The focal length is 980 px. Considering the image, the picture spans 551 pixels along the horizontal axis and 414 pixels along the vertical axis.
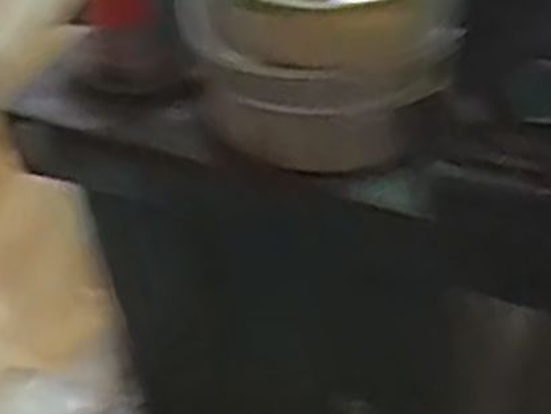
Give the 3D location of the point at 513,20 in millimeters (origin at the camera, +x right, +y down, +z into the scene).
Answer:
(107, -84, 433)

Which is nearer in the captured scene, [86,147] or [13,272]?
[86,147]

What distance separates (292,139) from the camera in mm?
508

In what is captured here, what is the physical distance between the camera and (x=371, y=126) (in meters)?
0.49

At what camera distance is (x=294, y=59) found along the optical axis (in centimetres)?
47.1

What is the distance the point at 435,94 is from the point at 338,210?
0.271ft

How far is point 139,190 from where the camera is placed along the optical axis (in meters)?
0.60

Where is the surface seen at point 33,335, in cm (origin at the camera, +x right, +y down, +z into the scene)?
(-18.7, 9.8, 76.9)

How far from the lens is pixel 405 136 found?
1.590ft

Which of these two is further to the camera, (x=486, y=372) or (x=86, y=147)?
(x=486, y=372)

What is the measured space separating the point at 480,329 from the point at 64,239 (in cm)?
45.5

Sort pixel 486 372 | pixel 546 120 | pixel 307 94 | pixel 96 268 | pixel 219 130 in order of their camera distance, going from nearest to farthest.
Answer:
pixel 546 120 < pixel 307 94 < pixel 219 130 < pixel 96 268 < pixel 486 372

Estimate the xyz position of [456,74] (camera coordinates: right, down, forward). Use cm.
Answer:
(8.7, -6.3, 46.2)

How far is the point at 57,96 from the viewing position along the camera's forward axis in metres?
0.60

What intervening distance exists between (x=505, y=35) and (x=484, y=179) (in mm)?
68

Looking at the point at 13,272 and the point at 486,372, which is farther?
the point at 486,372

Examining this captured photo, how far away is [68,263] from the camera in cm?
70.9

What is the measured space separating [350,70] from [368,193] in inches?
2.68

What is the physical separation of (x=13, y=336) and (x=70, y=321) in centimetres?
4.9

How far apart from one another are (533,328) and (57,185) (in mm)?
536

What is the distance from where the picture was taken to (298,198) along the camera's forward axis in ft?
1.74

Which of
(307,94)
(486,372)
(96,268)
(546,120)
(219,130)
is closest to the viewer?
(546,120)

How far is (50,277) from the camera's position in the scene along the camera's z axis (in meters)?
0.72
